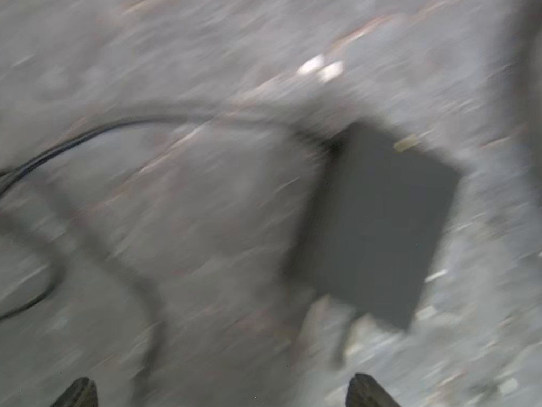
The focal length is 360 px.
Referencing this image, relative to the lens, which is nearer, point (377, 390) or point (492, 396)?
point (377, 390)

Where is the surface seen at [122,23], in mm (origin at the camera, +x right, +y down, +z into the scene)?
(-53, -59, 119)

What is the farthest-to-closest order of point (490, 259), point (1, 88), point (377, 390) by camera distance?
1. point (490, 259)
2. point (1, 88)
3. point (377, 390)

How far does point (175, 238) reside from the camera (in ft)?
0.380

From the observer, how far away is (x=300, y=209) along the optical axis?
12.4 cm

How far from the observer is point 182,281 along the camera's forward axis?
11.5cm

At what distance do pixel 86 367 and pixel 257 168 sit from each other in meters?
0.082

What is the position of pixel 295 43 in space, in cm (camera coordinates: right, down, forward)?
(0.8, -5.4, 12.9)

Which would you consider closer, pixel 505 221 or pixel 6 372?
pixel 6 372

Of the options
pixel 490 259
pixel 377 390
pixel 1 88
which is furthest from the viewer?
pixel 490 259

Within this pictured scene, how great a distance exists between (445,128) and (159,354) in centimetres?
12.2

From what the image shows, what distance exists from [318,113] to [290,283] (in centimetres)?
5.6

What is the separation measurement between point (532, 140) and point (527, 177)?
13 mm

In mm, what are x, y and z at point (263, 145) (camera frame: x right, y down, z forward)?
(-3, -19, 124)

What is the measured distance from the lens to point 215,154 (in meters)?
0.121

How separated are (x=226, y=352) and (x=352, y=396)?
0.042 meters

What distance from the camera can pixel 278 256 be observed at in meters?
0.121

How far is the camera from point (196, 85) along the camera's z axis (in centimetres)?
12.2

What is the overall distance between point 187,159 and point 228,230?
0.027m

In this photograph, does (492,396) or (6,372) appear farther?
(492,396)

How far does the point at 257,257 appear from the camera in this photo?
0.394ft

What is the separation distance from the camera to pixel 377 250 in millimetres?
102

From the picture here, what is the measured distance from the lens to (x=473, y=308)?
0.431 ft
